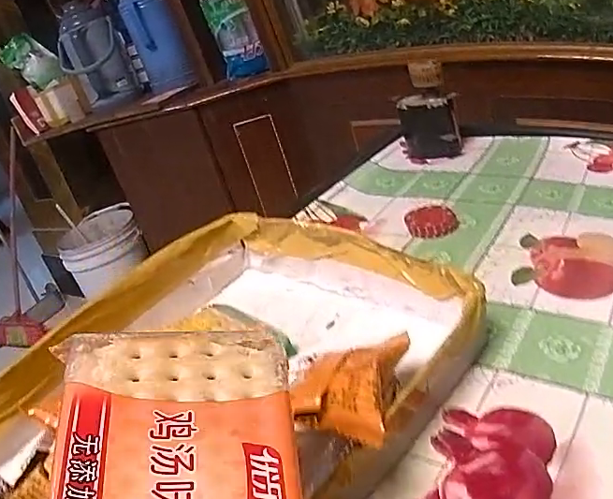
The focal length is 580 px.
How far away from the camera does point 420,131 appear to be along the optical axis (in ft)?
1.830

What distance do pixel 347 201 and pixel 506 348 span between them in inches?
9.25

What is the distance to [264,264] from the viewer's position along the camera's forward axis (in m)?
0.386

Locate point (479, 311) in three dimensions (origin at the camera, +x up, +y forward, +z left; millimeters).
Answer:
(-26, 274, -85)

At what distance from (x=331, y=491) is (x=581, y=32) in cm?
118.2

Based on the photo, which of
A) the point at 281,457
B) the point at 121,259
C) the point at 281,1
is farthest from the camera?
the point at 121,259

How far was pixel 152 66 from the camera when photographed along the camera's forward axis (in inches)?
62.18

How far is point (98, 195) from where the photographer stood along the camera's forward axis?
81.80 inches

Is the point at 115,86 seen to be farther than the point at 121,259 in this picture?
No

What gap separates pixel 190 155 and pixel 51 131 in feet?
2.034

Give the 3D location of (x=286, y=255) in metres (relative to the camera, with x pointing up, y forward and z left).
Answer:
(-0.004, 0.373, 0.013)

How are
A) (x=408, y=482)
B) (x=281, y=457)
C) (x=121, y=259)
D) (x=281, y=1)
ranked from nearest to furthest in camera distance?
(x=281, y=457)
(x=408, y=482)
(x=281, y=1)
(x=121, y=259)

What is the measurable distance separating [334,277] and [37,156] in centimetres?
196.3

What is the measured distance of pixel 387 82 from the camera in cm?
129.6

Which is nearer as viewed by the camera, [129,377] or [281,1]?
[129,377]

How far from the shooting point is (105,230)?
1.982 metres

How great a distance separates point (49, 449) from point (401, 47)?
122.0 centimetres

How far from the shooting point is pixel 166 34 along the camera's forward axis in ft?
4.969

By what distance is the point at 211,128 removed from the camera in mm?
1456

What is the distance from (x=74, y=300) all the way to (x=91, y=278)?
55.4 cm

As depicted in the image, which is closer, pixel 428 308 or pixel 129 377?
pixel 129 377

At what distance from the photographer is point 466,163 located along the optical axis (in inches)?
21.04

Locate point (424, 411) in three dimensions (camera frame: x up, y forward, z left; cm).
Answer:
(-6.8, 24.5, -5.4)
